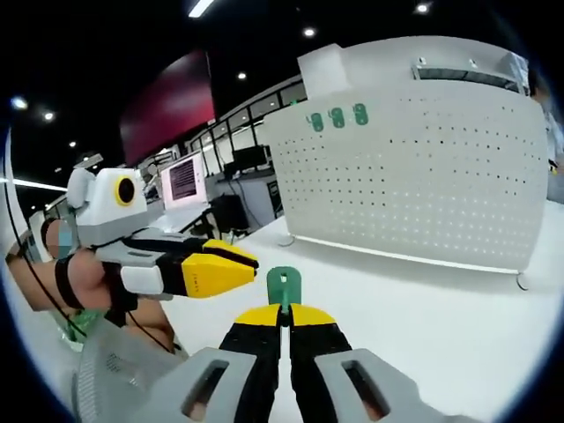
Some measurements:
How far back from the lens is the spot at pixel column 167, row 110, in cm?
about 52.5 centimeters
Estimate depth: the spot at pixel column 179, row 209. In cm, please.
about 78.2 centimeters
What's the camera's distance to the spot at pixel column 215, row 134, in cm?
about 522.0 centimeters
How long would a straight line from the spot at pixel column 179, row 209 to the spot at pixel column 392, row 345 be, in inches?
about 35.9 inches
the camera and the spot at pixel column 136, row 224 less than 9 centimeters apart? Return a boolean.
false
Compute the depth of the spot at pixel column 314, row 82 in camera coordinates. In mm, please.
about 2239 millimeters
